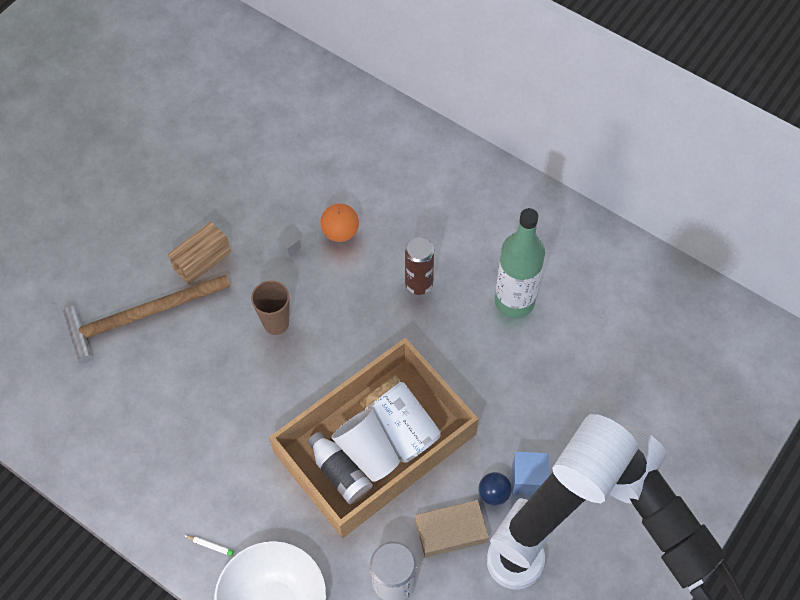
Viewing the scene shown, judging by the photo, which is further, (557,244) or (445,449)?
(557,244)

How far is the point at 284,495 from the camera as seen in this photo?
1.99 metres

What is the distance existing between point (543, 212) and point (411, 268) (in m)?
0.33

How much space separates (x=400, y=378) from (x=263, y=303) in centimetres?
28.7

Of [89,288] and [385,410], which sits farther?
[89,288]

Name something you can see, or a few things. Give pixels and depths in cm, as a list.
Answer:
- cup (270,302): 212.2 cm

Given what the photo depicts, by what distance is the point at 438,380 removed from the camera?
79.06 inches

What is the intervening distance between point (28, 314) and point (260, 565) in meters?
0.67

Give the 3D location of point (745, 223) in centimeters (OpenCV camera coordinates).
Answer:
(60.9, -13.5, 202.6)

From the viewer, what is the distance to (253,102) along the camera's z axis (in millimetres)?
2385

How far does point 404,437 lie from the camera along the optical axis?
1936 millimetres

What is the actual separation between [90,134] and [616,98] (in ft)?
3.52

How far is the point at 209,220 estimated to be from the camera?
2.25 meters

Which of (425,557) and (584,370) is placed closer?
(425,557)

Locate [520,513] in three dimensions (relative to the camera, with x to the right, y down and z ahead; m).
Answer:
(0.176, 0.312, 1.680)

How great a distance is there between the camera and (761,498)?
9.433 ft

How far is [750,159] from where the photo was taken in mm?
1891

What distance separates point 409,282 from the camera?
213.8 centimetres
